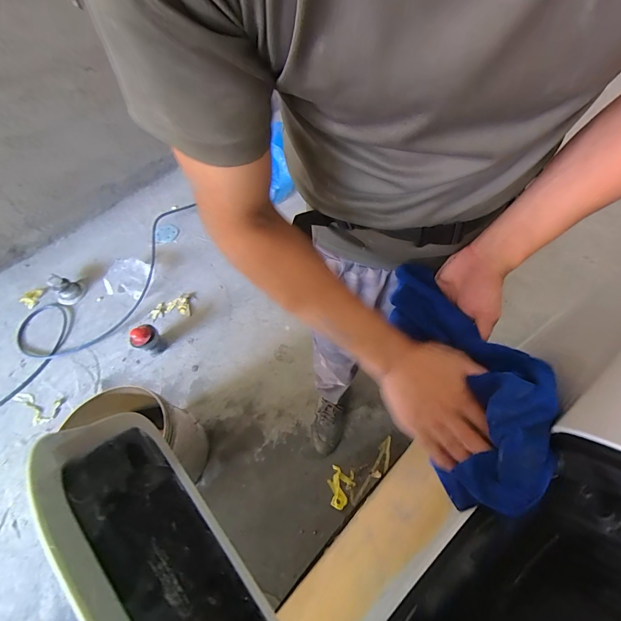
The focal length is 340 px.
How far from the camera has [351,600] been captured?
339 millimetres

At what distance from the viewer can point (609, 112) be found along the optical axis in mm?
317

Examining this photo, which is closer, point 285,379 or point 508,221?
point 508,221

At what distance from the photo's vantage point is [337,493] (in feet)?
3.58

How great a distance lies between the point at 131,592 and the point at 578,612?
0.30 m

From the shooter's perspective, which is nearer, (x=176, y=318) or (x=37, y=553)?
(x=37, y=553)

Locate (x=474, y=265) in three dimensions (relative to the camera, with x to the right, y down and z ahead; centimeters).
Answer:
(20.1, -5.6, 40.7)

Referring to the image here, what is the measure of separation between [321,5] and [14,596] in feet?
5.21

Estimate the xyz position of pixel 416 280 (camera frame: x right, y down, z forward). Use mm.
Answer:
(152, -43, 479)

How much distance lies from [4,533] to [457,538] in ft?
4.80

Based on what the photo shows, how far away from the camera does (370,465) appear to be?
1.13m

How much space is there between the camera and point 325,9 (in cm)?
17.8

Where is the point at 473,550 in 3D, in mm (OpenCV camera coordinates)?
(147, 214, 306)

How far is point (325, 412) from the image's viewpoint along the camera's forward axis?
114.6cm

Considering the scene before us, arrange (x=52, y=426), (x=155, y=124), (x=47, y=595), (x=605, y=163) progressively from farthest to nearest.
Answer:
(x=52, y=426) > (x=47, y=595) > (x=605, y=163) > (x=155, y=124)

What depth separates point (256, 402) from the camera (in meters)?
1.28

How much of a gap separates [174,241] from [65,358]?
674mm

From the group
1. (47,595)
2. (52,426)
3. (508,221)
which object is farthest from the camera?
(52,426)

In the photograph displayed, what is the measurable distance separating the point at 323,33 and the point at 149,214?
6.501 feet

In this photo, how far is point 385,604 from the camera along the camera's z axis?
315 mm

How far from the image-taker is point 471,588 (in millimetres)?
291

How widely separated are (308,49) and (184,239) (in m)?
1.65

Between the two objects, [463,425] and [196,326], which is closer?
[463,425]
